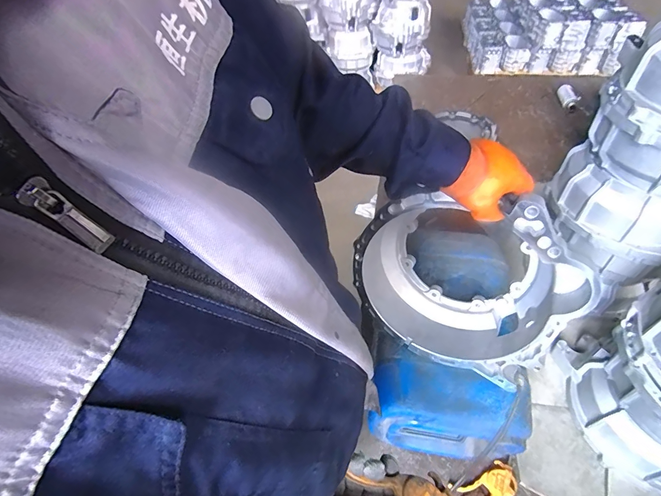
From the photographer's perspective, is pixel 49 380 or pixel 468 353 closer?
pixel 49 380

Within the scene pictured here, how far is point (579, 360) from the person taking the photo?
0.825 m

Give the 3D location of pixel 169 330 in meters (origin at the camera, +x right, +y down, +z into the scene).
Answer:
(-0.069, 0.036, 0.156)

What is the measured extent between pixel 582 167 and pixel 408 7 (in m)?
1.773

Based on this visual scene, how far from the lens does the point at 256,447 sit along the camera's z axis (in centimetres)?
18.5

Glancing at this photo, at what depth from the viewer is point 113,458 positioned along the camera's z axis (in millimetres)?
134

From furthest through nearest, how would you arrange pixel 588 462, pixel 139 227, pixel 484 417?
pixel 588 462
pixel 484 417
pixel 139 227

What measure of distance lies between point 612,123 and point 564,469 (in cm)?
69.2

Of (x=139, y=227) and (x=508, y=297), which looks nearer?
(x=139, y=227)

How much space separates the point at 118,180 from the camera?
143mm

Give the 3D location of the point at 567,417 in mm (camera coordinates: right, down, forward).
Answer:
(531, 380, 784)

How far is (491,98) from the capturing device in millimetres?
1789

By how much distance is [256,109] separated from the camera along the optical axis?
22.7 cm

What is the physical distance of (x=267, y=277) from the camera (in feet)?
0.617

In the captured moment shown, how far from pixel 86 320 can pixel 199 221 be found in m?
0.057

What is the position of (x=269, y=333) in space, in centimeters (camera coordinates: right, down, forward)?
(-3.3, 4.8, 20.0)

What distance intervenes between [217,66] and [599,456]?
0.971m

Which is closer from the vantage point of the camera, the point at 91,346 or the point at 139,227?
the point at 91,346

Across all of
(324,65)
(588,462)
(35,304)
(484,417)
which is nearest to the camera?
(35,304)

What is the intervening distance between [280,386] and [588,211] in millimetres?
850

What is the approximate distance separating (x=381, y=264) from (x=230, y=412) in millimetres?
553

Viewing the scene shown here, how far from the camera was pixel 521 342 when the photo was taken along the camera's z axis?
57.0cm

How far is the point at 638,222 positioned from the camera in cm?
72.3
